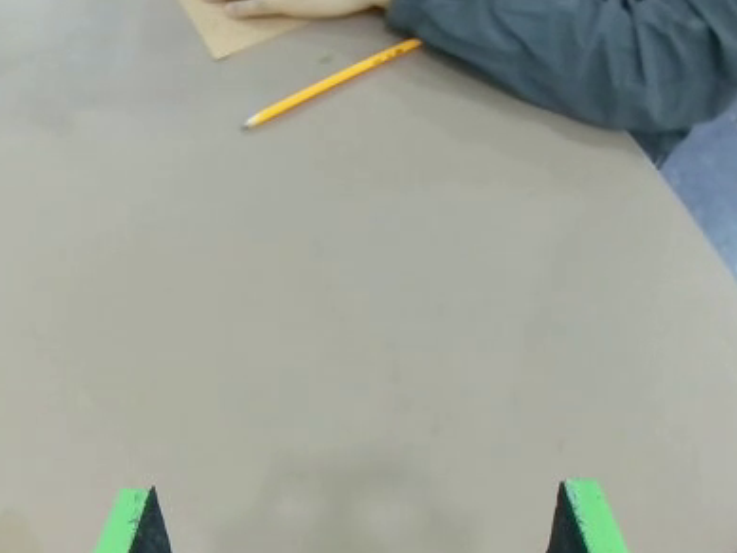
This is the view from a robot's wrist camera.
The distance from the camera to point 165,432 is 439 mm.
Point 467,256 has a depth from the camera of 495 mm.
Point 419,286 lies at a distance from point 436,428 of about 101 mm.
The z-distance from the camera to point 146,372 is 453 mm.
Between point 436,428 and point 302,78, the one that lies farther from the camera is point 302,78.
Point 224,517 and point 302,78 sit about 343 mm from each other.
The depth of point 224,517 is 422 mm.
